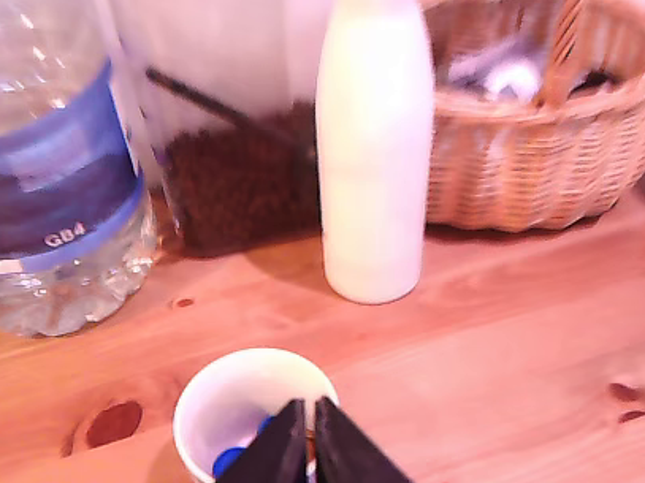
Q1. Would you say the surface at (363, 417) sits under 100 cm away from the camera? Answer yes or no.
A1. Yes

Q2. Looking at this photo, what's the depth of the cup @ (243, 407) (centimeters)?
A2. The cup @ (243, 407) sits about 41.1 cm away.

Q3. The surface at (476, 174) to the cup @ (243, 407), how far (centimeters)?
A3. That's roughly 22.9 cm.

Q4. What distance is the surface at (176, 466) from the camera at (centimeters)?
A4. 42.8 cm or so.

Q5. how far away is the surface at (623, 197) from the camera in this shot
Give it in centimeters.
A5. It's roughly 58.2 cm from the lens.

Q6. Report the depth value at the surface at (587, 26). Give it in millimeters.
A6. Around 588 mm.

